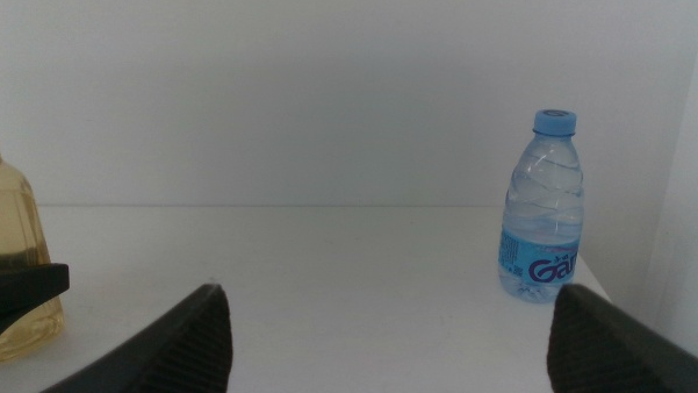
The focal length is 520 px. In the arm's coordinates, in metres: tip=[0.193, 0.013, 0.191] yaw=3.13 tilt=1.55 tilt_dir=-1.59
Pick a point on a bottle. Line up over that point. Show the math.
Bottle: pixel (542, 213)
Going straight down, the gripper lands: below the image
Offset right in the image: about 0.145 m
Offset up in the image: about 0.299 m
Image right, in the arm's axes = (cos(yaw), sin(yaw)) = (cos(3.13), sin(3.13)) = (-1.000, 0.012)
Image up, in the arm's axes = (-sin(yaw), cos(yaw)) = (-0.012, -1.000)
Move = offset right * image right + offset up * image up = 0.145 * (-1.000, 0.012) + 0.299 * (-0.012, -1.000) = (-0.149, -0.297) m
Goal = tip + move = (0.193, 0.013) + (-0.149, -0.297) = (0.044, -0.284) m
Length of the move = sqrt((-0.149)^2 + (-0.297)^2) = 0.332 m
Lined up before moving (within 0.02 m)? 0.332 >= 0.02, so no
